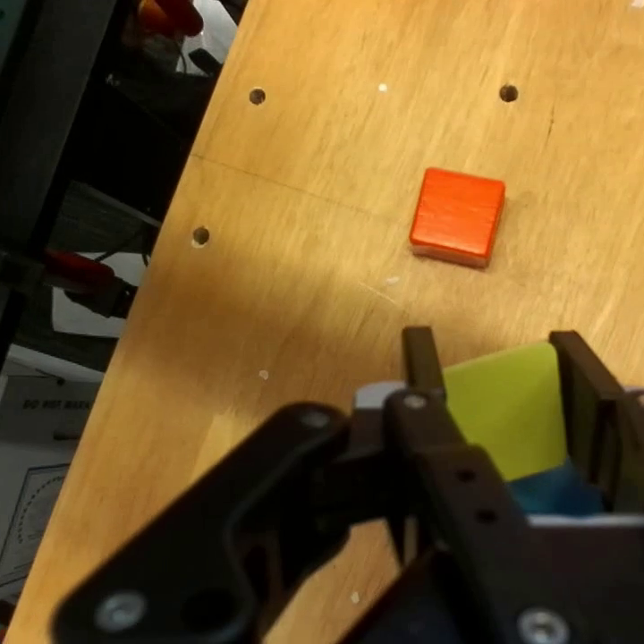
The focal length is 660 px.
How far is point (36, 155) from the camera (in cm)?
38.5
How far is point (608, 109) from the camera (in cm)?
31.7
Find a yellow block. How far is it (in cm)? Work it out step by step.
Position in the image: (510, 414)
Edge pixels: (495, 352), (526, 475)
Size in the image = √((526 - 495)² + (475 - 352)²) = 127 px
Physical size ≈ 3.0 cm
Distance = focal length × physical size / size in the image = 660 × 3.0 / 127 = 15.6 cm
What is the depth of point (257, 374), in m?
0.33
